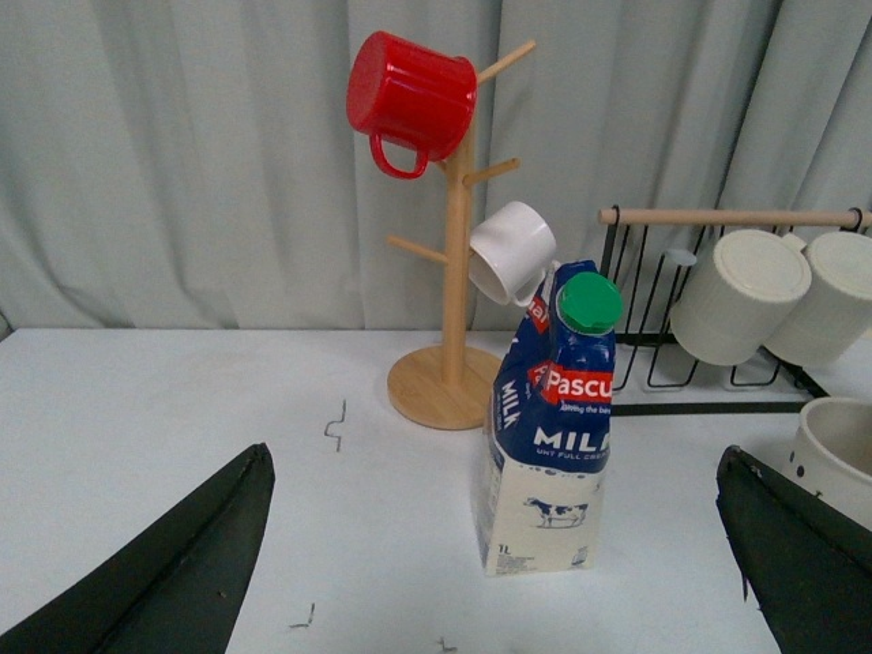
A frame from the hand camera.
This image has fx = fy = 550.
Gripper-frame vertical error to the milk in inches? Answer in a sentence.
In the wrist view, the vertical jog that puts the tool tip in line with the milk is 5.0 in down.
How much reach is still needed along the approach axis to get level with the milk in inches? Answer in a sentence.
In the gripper's forward direction, the gap from the tips to the milk measures 5.5 in.
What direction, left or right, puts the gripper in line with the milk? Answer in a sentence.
Relative to the end effector, the milk falls on the right.
